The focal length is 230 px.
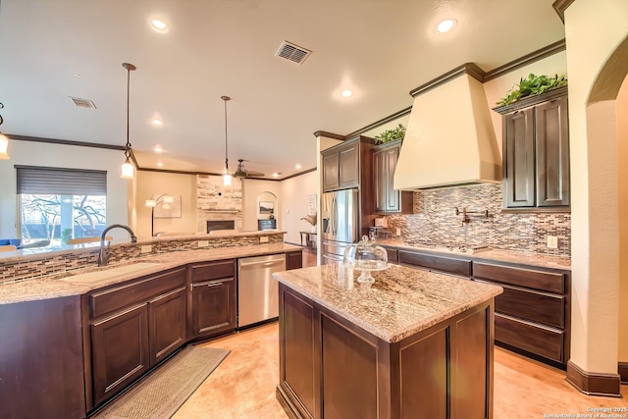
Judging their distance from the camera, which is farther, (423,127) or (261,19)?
(423,127)

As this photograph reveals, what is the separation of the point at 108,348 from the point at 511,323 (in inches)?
134

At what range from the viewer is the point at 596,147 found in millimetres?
1703

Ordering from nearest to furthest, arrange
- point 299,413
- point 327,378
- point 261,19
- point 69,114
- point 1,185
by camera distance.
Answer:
1. point 327,378
2. point 299,413
3. point 261,19
4. point 69,114
5. point 1,185

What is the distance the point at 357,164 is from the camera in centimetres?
377

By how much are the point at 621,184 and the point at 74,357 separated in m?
4.21

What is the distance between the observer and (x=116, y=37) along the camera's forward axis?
6.47ft

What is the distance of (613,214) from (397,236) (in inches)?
91.9

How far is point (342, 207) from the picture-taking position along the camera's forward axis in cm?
395

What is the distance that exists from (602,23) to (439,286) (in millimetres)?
2149

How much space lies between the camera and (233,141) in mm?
4922

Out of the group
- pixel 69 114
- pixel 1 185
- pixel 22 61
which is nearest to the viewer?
pixel 22 61

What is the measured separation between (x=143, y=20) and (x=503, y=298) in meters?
3.94

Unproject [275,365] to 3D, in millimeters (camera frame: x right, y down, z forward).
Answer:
(-359, 1445, 2146)

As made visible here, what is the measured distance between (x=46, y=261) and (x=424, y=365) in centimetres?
271

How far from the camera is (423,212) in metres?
3.47

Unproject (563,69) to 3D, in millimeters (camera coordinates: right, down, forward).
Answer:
(2391, -1343, 2219)

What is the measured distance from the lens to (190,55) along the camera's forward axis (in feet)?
7.32

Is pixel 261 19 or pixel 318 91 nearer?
pixel 261 19

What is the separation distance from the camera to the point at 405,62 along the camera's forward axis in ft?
7.85

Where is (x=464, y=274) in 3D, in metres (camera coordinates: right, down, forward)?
(1.63, 0.70, 2.51)

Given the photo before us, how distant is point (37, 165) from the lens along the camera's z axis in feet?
14.7

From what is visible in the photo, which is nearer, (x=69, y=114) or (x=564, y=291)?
(x=564, y=291)
